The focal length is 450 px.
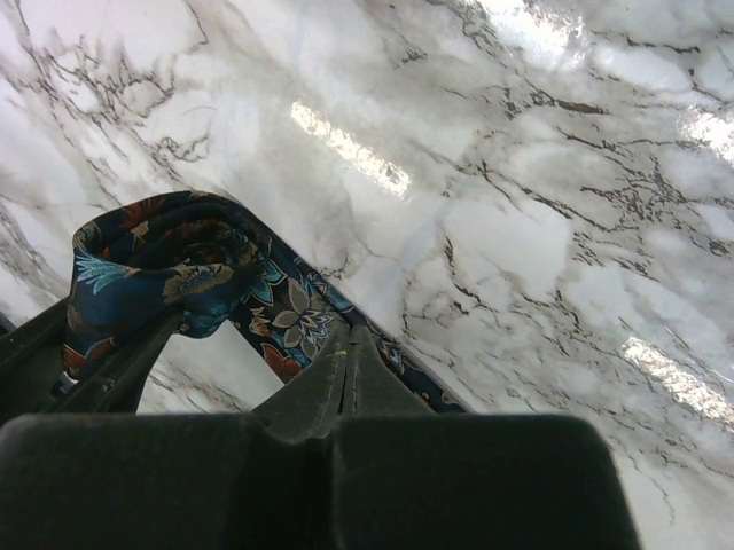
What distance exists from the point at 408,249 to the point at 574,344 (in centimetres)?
6.4

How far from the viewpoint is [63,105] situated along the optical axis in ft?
0.704

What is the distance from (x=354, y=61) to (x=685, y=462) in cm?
17.2

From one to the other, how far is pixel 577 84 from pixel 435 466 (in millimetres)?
126

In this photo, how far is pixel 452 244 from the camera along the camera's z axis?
0.510 feet

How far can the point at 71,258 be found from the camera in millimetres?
255

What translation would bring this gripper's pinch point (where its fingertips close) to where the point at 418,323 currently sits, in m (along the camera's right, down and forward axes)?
(0.024, -0.002, 0.023)

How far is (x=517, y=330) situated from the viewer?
0.156 meters

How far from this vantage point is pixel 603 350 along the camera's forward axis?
0.146 meters

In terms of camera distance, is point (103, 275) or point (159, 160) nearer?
point (103, 275)

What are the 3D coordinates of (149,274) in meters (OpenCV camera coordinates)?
(-0.066, -0.001, 0.135)

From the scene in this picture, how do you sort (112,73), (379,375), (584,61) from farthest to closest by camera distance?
(112,73) → (584,61) → (379,375)

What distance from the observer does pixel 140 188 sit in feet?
0.692

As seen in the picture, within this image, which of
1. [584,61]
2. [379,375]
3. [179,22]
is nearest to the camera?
[379,375]

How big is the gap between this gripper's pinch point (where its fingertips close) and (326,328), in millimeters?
35

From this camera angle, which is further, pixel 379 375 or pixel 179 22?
pixel 179 22

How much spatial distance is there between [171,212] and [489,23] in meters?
0.122

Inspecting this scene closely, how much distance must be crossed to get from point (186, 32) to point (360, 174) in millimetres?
89

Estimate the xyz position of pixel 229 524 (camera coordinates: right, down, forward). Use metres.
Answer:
(-0.010, 0.018, 0.033)

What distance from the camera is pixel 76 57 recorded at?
0.656 feet

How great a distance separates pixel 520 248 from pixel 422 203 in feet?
0.117

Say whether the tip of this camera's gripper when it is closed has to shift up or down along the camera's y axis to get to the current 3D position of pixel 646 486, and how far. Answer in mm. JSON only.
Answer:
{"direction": "down", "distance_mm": 53}

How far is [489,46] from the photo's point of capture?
13.0cm

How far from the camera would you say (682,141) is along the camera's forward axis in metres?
0.119

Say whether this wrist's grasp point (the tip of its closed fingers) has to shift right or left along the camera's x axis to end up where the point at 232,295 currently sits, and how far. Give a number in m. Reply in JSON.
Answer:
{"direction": "left", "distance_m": 0.046}

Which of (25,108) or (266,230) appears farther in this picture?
(25,108)

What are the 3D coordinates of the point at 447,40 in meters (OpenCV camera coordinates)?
(0.023, -0.071, 0.134)
